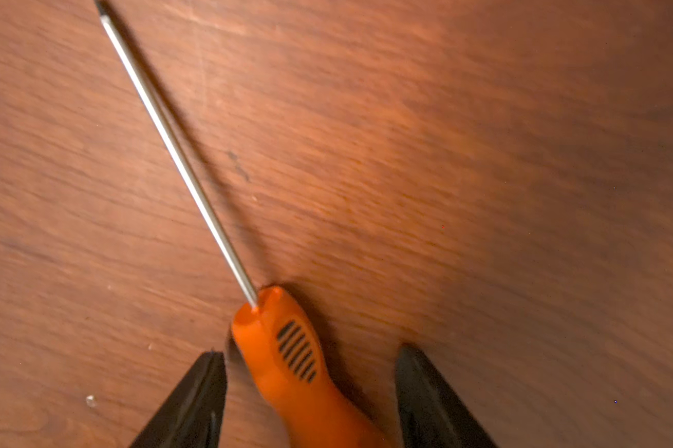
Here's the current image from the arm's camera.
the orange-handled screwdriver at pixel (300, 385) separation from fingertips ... 1.6 cm
